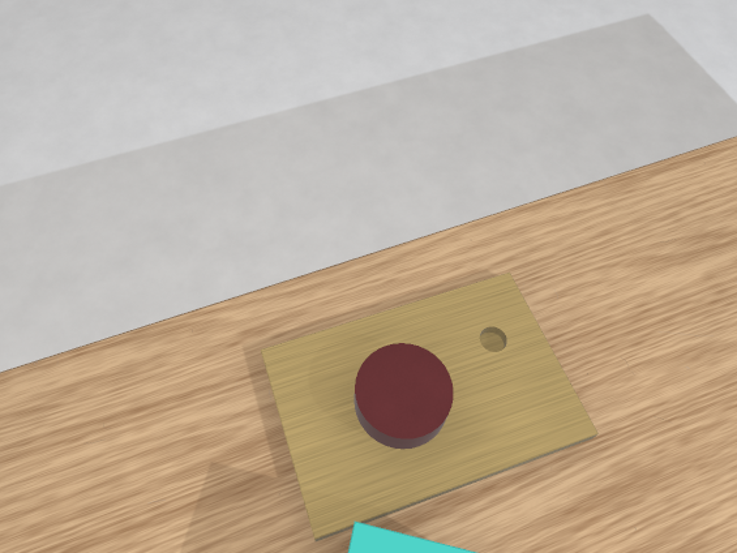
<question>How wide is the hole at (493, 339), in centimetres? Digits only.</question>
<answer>1.5</answer>
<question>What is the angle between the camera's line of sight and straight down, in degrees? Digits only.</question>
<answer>29</answer>
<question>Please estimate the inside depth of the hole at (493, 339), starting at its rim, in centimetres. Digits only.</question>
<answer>0.7</answer>
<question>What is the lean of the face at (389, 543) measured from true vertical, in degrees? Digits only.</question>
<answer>90</answer>
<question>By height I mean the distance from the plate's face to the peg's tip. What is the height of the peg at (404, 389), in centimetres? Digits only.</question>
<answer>1.8</answer>
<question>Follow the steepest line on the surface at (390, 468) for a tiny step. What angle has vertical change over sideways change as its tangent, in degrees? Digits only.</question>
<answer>0</answer>
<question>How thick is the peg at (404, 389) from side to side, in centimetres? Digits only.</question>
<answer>4.8</answer>
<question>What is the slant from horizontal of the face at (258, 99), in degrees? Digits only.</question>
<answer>0</answer>
